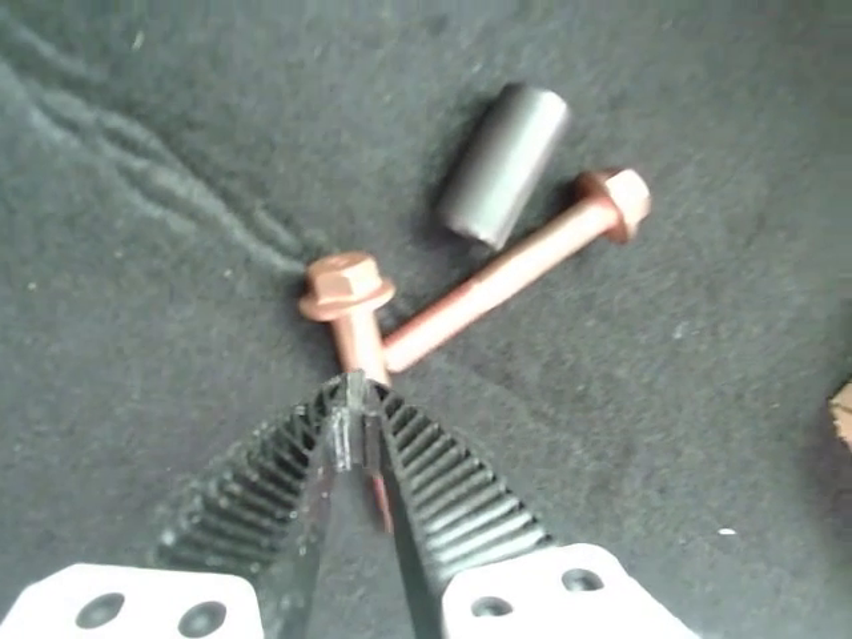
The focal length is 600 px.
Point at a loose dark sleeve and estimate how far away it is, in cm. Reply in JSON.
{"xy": [505, 165], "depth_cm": 13.3}
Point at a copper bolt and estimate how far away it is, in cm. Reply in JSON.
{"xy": [349, 292], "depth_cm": 12.8}
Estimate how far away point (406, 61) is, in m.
0.135
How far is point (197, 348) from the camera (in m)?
0.135
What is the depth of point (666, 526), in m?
0.186
